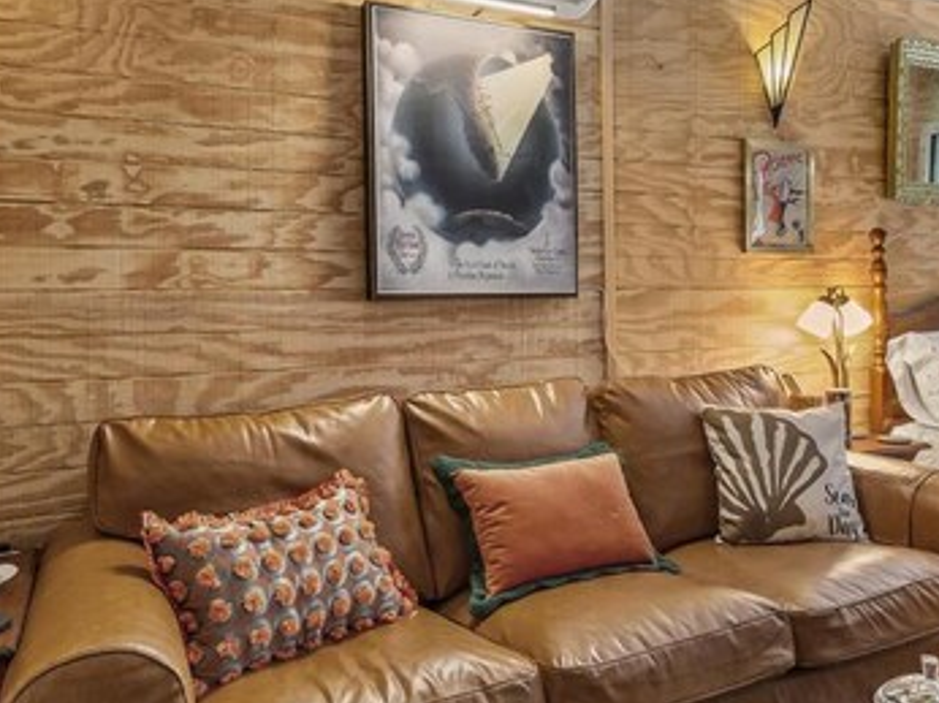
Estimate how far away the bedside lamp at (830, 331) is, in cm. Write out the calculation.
Opposite edges: (801, 311), (849, 387)
Physical size ≈ 34.7 cm
Apparent size = √((849 − 801)² + (387 − 311)²) = 90 px
Focal length ≈ 850 px
Distance = focal length × physical size ÷ apparent size = 850 × 34.7 ÷ 90 = 327.7 cm
